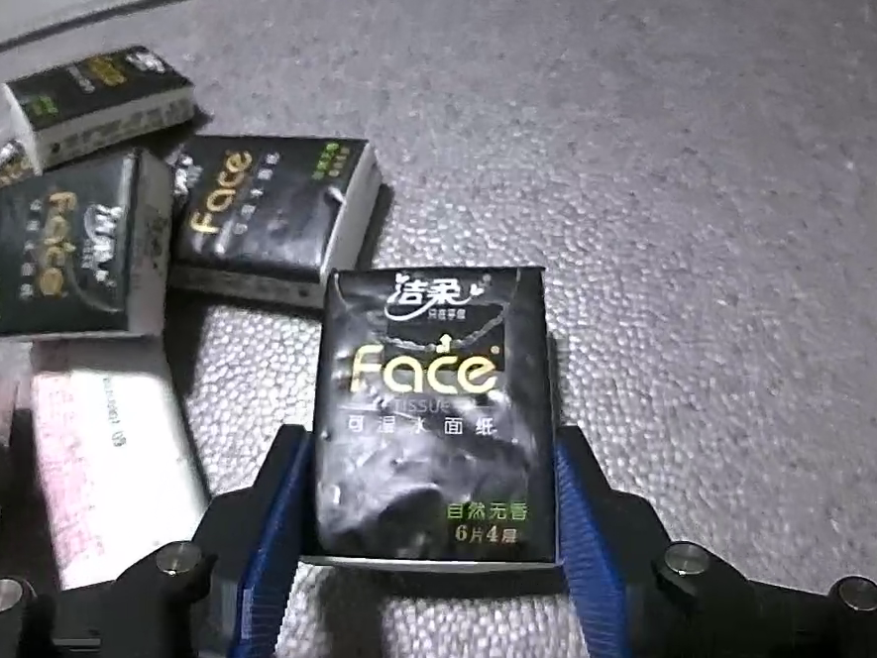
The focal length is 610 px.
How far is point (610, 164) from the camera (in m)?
0.17
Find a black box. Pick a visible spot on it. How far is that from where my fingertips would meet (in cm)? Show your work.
Where the fingertips would meet: at (430, 452), depth ~ 12.9 cm
Black box: at (434, 384), depth ~ 11.5 cm
Ahead = object depth - fingertip depth = 11.5 - 12.9 = -1.4 cm
Right of the fingertips ~ 0.1 cm
Down from the fingertips ~ -1.7 cm
Total distance = sqrt(ahead**2 + right**2 + down**2) = sqrt((-1.4)**2 + 0.1**2 + (-1.7)**2) = 2.2 cm
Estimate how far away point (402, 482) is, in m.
0.11
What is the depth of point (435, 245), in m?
0.17
